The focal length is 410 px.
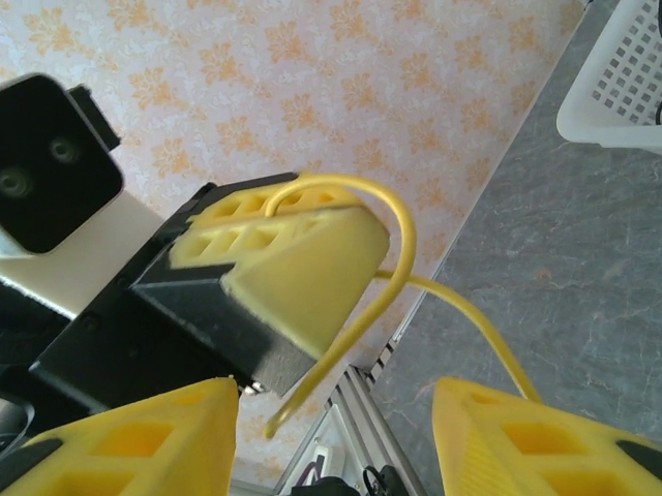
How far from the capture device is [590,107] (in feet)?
1.16

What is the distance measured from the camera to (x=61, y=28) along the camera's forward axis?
48.3cm

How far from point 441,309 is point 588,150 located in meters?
0.26

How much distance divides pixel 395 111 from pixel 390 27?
0.380 ft

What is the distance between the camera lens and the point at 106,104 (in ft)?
1.69

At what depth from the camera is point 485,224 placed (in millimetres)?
554

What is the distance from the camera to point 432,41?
1.961 ft

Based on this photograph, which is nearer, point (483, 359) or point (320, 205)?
point (320, 205)

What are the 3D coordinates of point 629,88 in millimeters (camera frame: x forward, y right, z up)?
(357, 262, 140)

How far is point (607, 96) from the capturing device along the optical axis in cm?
35.7

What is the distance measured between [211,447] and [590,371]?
14.62 inches

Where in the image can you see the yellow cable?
(404,264)

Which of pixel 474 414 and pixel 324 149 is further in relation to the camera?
pixel 324 149

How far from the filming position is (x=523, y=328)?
42.5cm

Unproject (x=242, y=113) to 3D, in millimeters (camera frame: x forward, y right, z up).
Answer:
(559, -128, 182)

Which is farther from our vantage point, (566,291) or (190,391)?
(566,291)

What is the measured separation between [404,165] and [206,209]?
21.07 inches

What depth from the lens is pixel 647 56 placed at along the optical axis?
355 millimetres
